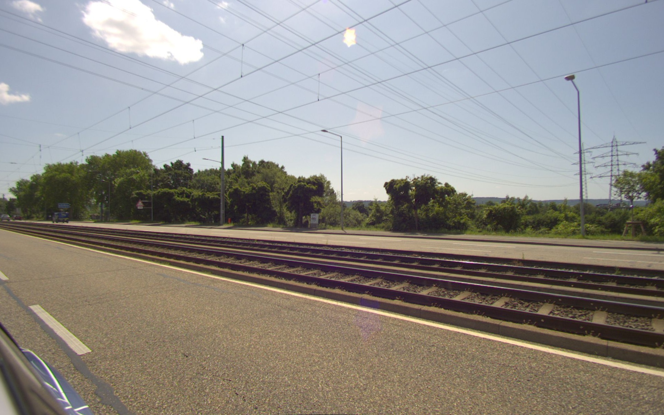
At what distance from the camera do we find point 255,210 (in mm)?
40925

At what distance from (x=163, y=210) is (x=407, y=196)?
147 feet

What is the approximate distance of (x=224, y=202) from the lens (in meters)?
45.9

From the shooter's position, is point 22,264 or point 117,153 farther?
point 117,153

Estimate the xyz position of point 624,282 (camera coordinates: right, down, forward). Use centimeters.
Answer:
(647, 161, 752)

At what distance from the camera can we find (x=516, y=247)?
15923 mm

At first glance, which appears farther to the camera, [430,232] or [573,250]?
[430,232]

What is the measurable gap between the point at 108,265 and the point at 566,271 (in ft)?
40.2

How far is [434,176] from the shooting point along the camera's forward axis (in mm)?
25456

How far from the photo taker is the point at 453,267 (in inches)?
391

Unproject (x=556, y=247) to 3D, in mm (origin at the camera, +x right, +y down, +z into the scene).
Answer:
(10658, 1861, 15981)

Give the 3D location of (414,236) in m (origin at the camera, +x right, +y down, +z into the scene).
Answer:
(6.04, 1.98, 23.78)

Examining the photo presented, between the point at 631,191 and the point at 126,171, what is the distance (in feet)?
287

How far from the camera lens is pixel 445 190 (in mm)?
25141

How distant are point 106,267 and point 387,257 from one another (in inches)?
327

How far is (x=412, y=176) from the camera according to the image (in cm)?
2632

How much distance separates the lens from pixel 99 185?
250ft

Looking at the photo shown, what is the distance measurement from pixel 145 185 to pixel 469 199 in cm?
6489

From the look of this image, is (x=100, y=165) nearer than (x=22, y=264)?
No

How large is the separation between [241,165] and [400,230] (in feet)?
167

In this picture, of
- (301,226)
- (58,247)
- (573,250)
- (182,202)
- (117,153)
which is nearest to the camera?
(573,250)

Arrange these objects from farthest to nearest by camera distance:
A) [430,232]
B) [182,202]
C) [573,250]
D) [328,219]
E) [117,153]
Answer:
[117,153], [182,202], [328,219], [430,232], [573,250]

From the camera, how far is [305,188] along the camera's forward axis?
32.5m
